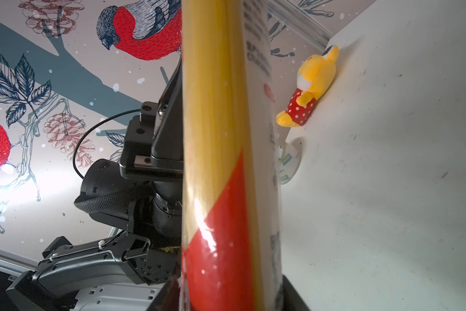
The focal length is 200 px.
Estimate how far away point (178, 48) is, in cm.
62.4
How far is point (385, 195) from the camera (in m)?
0.263
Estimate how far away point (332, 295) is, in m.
0.273
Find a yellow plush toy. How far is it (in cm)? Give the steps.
Pixel: (316, 72)
Edge pixels: (297, 78), (322, 94)
Size in pixels = √((322 - 297)² + (94 - 78)²) = 30 px
True size ≈ 7.7 cm
Distance from the camera = focal length × true size / size in pixels = 200 × 7.7 / 30 = 51.3 cm
